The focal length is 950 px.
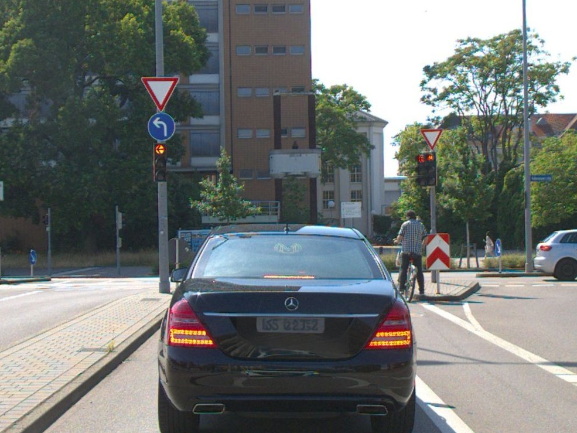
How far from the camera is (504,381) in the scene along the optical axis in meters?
9.61

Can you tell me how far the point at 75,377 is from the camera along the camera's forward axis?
8798 mm

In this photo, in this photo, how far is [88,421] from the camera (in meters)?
7.37

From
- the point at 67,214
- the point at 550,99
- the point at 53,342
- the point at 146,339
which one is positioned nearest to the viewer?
the point at 53,342

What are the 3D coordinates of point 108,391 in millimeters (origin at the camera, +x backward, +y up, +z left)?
(-8796, -1551, 1674)

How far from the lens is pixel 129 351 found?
11147 millimetres

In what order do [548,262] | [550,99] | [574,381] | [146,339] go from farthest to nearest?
1. [550,99]
2. [548,262]
3. [146,339]
4. [574,381]

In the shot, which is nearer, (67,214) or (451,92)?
(67,214)

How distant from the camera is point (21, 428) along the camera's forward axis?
6589 millimetres

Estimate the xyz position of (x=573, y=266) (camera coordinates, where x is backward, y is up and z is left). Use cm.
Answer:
(-2645, -135, -799)

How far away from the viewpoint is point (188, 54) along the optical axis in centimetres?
6251

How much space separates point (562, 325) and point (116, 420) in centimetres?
955

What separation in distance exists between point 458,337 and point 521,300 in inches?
279

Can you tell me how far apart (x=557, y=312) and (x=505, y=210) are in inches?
2086

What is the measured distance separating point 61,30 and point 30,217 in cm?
1121

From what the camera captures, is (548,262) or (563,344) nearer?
(563,344)

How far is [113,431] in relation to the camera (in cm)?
713

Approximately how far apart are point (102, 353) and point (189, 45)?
2125 inches

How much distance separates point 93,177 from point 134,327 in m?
45.9

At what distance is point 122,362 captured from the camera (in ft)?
34.5

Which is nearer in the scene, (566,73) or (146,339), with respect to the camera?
(146,339)

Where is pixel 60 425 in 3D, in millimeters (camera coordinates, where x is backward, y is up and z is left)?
(-7203, -1520, 1740)

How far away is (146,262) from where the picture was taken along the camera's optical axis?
56.9m
